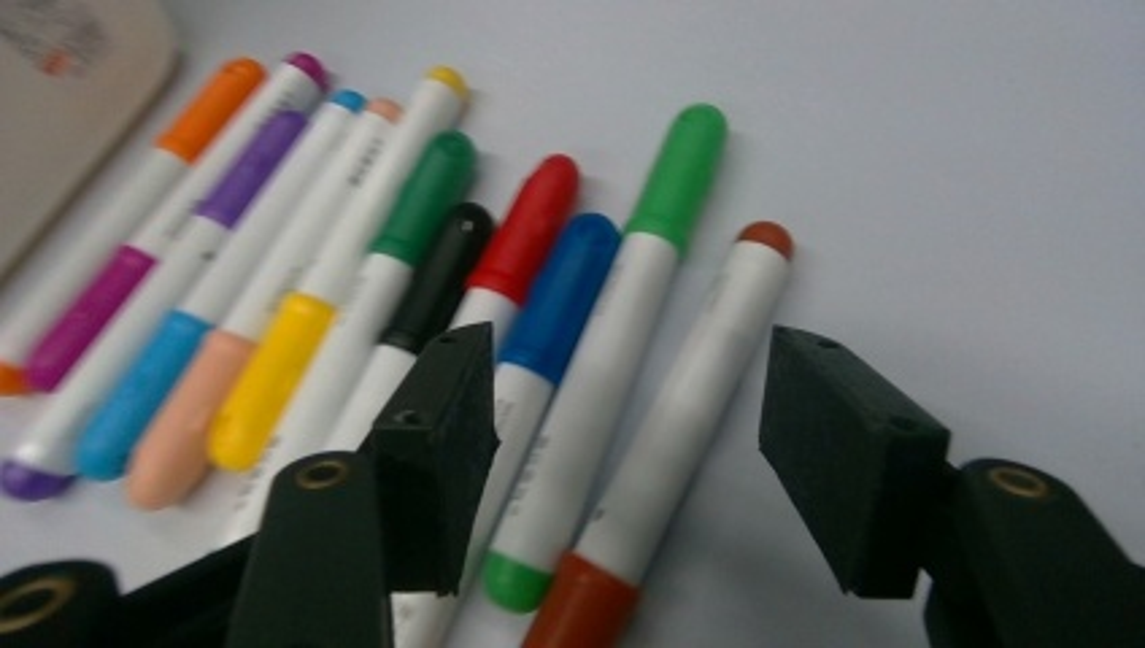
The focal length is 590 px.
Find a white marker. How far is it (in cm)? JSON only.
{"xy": [590, 600], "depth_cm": 11.5}
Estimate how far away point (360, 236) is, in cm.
17.0
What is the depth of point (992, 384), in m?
0.133
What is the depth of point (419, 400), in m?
0.075
